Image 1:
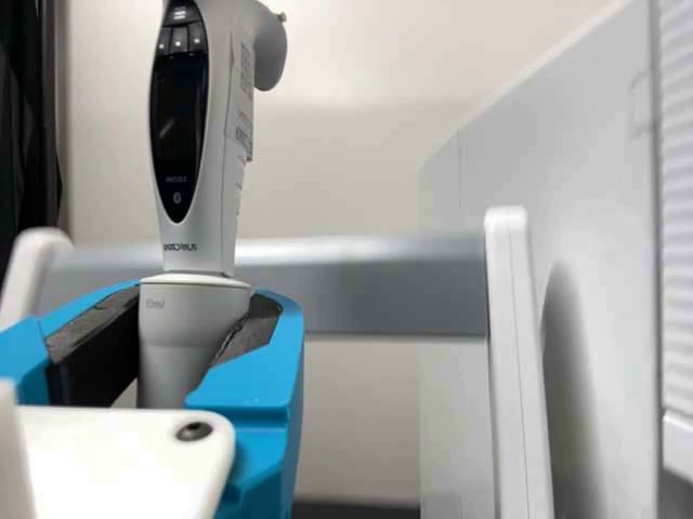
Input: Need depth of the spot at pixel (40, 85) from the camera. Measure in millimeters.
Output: 1035
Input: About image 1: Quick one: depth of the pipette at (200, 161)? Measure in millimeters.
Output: 117
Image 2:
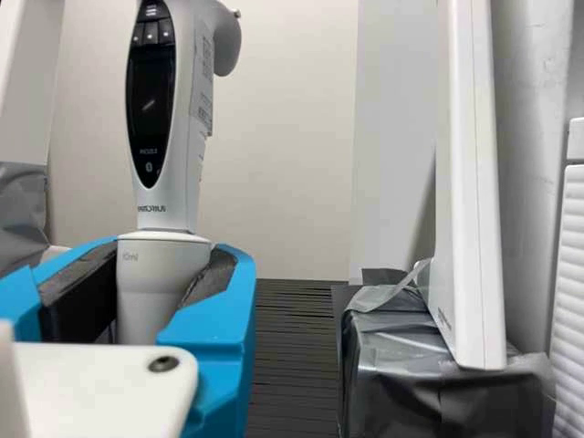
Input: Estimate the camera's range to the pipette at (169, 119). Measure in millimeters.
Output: 117
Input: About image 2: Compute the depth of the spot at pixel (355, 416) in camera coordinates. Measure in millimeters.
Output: 187
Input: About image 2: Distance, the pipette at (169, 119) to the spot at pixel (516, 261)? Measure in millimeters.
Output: 200
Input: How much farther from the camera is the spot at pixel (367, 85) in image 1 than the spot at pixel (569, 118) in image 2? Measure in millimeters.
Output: 733
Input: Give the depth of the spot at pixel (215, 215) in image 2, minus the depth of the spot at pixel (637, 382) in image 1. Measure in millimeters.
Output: 744
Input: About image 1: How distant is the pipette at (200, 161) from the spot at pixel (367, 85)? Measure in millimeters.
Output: 869
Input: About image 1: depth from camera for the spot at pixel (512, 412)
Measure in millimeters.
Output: 198
